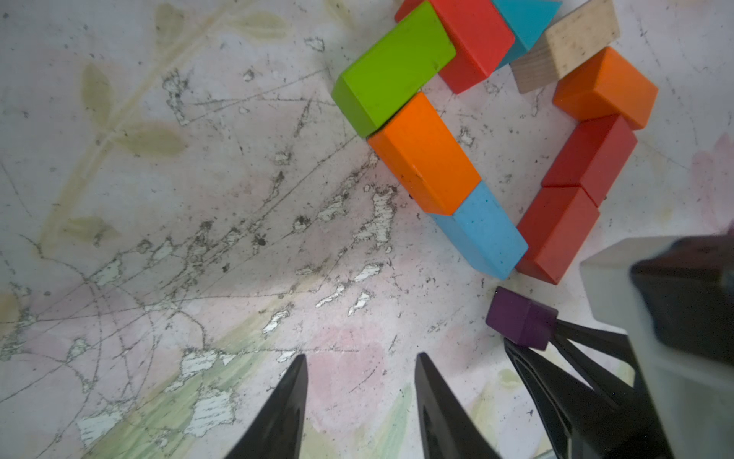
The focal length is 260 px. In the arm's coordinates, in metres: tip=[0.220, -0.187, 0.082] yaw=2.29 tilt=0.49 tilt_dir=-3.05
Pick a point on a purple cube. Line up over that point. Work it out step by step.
Purple cube: at (523, 319)
Where the gripper would land: (329, 301)
Error right in the picture ≈ 0.129 m
Error up in the picture ≈ -0.018 m
Picture right, in the arm's axes = (cos(yaw), sin(yaw)) = (cos(2.29), sin(2.29)) = (-0.659, 0.752)
Picture up, in the arm's axes = (-sin(yaw), cos(yaw)) = (-0.752, -0.659)
Move = error right × picture right + error up × picture up = 0.129 × (-0.659, 0.752) + (-0.018) × (-0.752, -0.659) = (-0.071, 0.109) m
New position = tip + move = (0.220, -0.187) + (-0.071, 0.109) = (0.149, -0.078) m
Distance to move = √((-0.071)² + 0.109²) = 0.130 m
Already lined up (within 0.02 m)? 0.130 ≥ 0.02, so no
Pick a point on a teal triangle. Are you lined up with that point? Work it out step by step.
Teal triangle: at (528, 15)
Where the gripper would land: (329, 301)
Error right in the picture ≈ 0.111 m
Error up in the picture ≈ 0.158 m
Picture right, in the arm's axes = (cos(yaw), sin(yaw)) = (cos(2.29), sin(2.29)) = (-0.659, 0.752)
Picture up, in the arm's axes = (-sin(yaw), cos(yaw)) = (-0.752, -0.659)
Move = error right × picture right + error up × picture up = 0.111 × (-0.659, 0.752) + 0.158 × (-0.752, -0.659) = (-0.192, -0.021) m
New position = tip + move = (0.220, -0.187) + (-0.192, -0.021) = (0.028, -0.208) m
Distance to move = √((-0.192)² + (-0.021)²) = 0.193 m
Lined up (within 0.02 m)? 0.193 ≥ 0.02, so no
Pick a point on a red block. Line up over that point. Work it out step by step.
Red block: at (595, 153)
Where the gripper would land: (329, 301)
Error right in the picture ≈ 0.180 m
Error up in the picture ≈ 0.088 m
Picture right, in the arm's axes = (cos(yaw), sin(yaw)) = (cos(2.29), sin(2.29)) = (-0.659, 0.752)
Picture up, in the arm's axes = (-sin(yaw), cos(yaw)) = (-0.752, -0.659)
Move = error right × picture right + error up × picture up = 0.180 × (-0.659, 0.752) + 0.088 × (-0.752, -0.659) = (-0.185, 0.077) m
New position = tip + move = (0.220, -0.187) + (-0.185, 0.077) = (0.035, -0.110) m
Distance to move = √((-0.185)² + 0.077²) = 0.200 m
Already lined up (within 0.02 m)? 0.200 ≥ 0.02, so no
